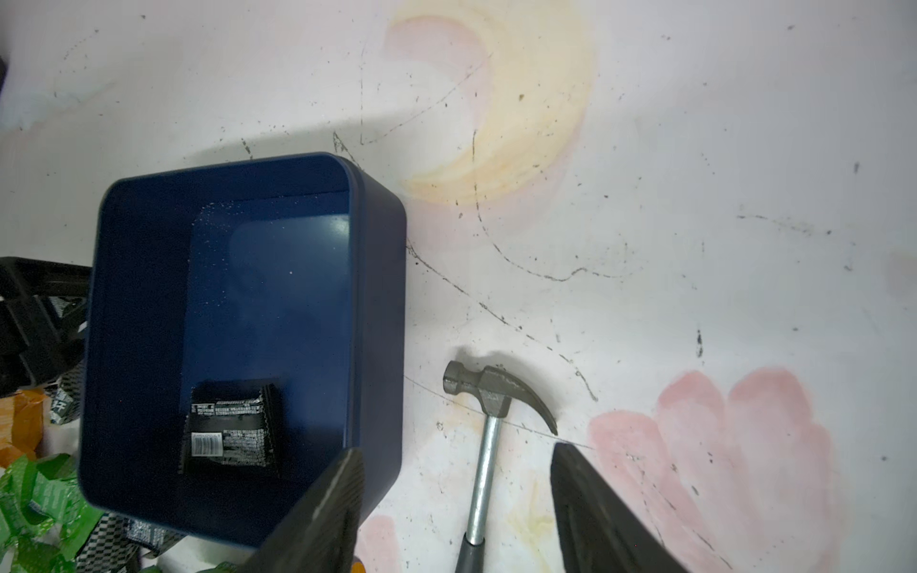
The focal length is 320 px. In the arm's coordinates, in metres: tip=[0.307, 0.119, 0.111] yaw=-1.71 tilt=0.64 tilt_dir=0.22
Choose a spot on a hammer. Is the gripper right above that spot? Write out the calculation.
Hammer: pixel (492, 385)
Going straight down, the gripper lands at: (494, 402)
Gap right in the picture ≈ -0.001 m
Gap up in the picture ≈ 0.008 m
Picture right, in the arm's axes = (cos(yaw), sin(yaw)) = (cos(-1.71), sin(-1.71)) = (-0.139, -0.990)
Picture up, in the arm's axes = (-sin(yaw), cos(yaw)) = (0.990, -0.139)
Move = gap right × picture right + gap up × picture up = -0.001 × (-0.139, -0.990) + 0.008 × (0.990, -0.139) = (0.008, 0.000) m
Goal = tip + move = (0.307, 0.119) + (0.008, 0.000) = (0.315, 0.119) m
Length of the move = √(0.008² + 0.000²) = 0.008 m
Lined up (within 0.02 m)? 0.008 < 0.02, so yes
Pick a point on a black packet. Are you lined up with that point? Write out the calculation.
Black packet: pixel (230, 442)
Going straight down, the gripper lands at: (494, 402)
Gap right in the picture ≈ -0.173 m
Gap up in the picture ≈ -0.035 m
Picture right, in the arm's axes = (cos(yaw), sin(yaw)) = (cos(-1.71), sin(-1.71)) = (-0.139, -0.990)
Picture up, in the arm's axes = (-sin(yaw), cos(yaw)) = (0.990, -0.139)
Move = gap right × picture right + gap up × picture up = -0.173 × (-0.139, -0.990) + (-0.035) × (0.990, -0.139) = (-0.011, 0.176) m
Goal = tip + move = (0.307, 0.119) + (-0.011, 0.176) = (0.296, 0.295) m
Length of the move = √((-0.011)² + 0.176²) = 0.176 m
Lined up (within 0.02 m)? 0.176 ≥ 0.02, so no
